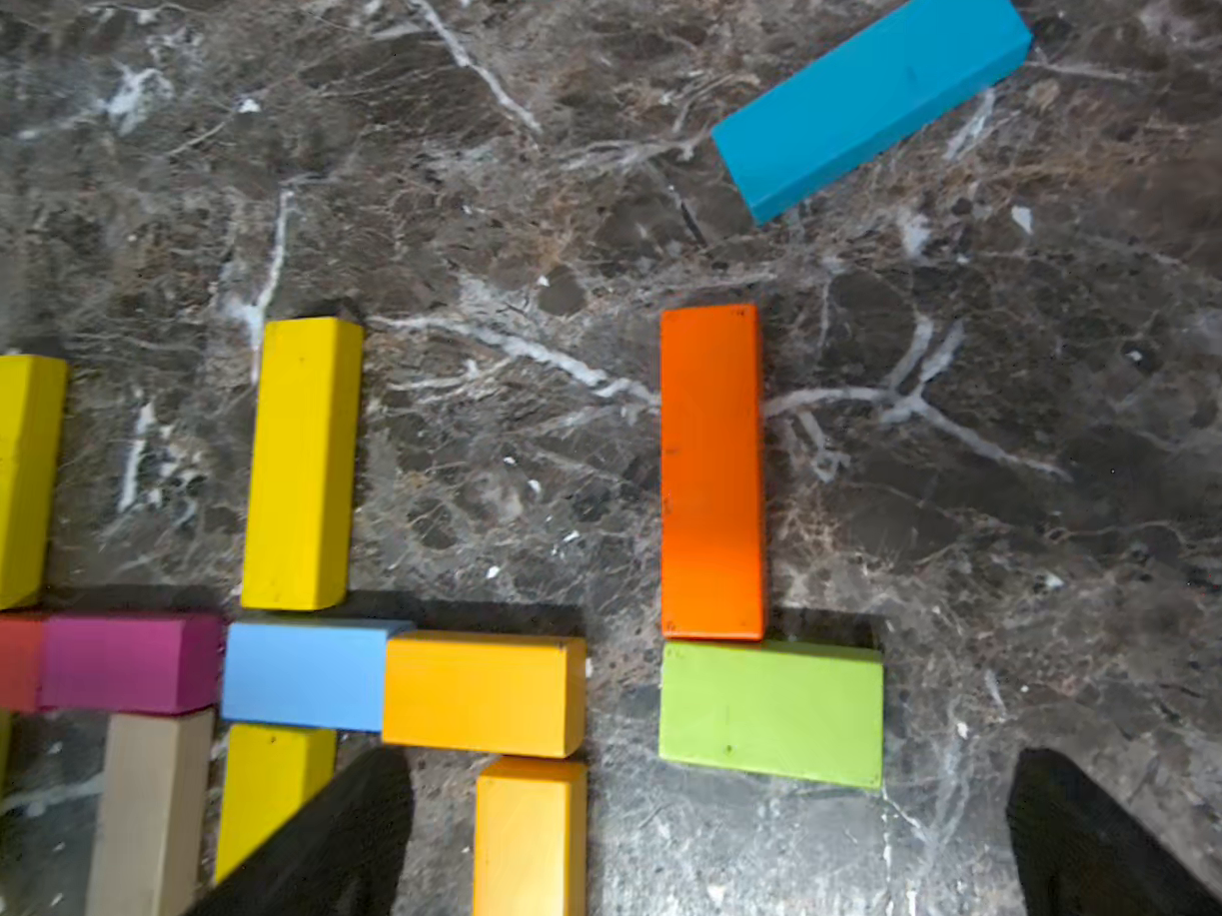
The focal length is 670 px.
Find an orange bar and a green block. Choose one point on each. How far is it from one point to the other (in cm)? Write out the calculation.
Orange bar: at (710, 471), depth ≈ 19.3 cm
Green block: at (772, 712), depth ≈ 18.0 cm
Difference across the image ≈ 6.1 cm
Depth difference = 19.3 - 18.0 = 1.3 cm
Distance = sqrt(difference across the image^2 + depth difference^2) = sqrt(6.1^2 + 1.3^2) = 6.2 cm
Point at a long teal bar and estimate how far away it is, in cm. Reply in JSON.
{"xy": [870, 90], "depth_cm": 19.8}
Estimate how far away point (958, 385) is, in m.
0.20
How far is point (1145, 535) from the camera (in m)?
0.18
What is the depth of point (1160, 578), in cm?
17.8
